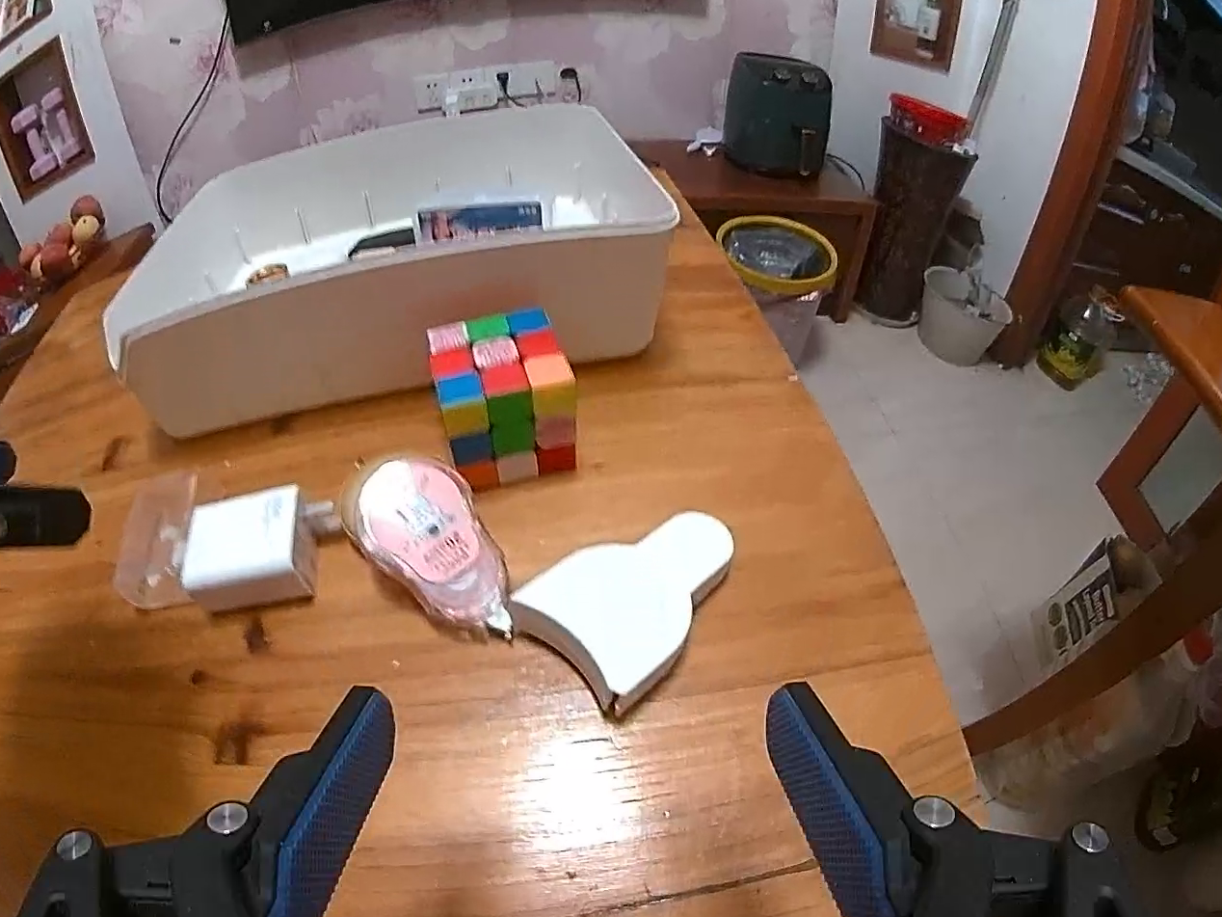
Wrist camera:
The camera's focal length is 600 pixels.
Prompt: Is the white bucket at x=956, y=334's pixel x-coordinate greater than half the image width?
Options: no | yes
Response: yes

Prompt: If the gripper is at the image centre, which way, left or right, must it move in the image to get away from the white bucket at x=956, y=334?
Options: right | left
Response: left

